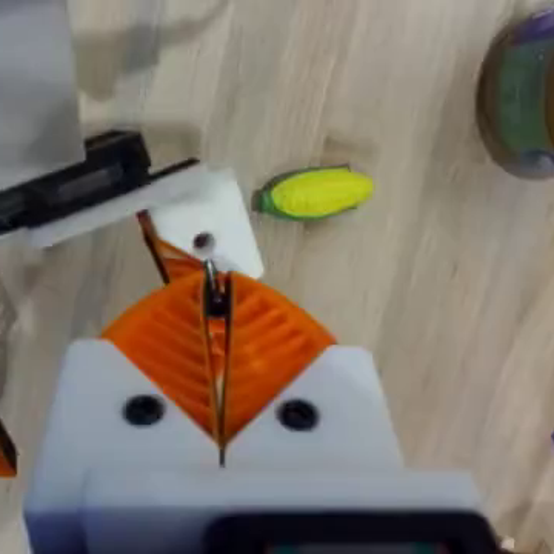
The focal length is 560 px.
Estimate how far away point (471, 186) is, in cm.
47.1
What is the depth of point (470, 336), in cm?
50.3
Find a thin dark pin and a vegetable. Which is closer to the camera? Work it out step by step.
Thin dark pin: pixel (211, 285), depth ≈ 19.1 cm
Vegetable: pixel (314, 194), depth ≈ 40.6 cm
Compare the depths: 19.1 < 40.6
Closer: thin dark pin
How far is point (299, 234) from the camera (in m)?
0.441
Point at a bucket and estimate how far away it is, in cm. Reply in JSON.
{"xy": [540, 106], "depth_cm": 39.5}
